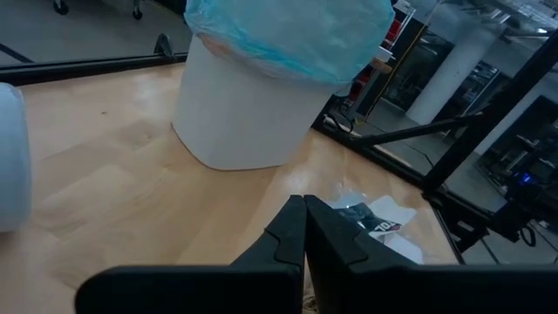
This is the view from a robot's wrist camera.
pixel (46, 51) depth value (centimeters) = 200
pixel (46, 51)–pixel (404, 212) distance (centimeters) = 256
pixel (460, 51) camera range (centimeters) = 473
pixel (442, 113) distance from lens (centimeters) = 516
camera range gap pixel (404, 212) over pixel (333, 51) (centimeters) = 18
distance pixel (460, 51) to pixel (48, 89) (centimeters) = 577
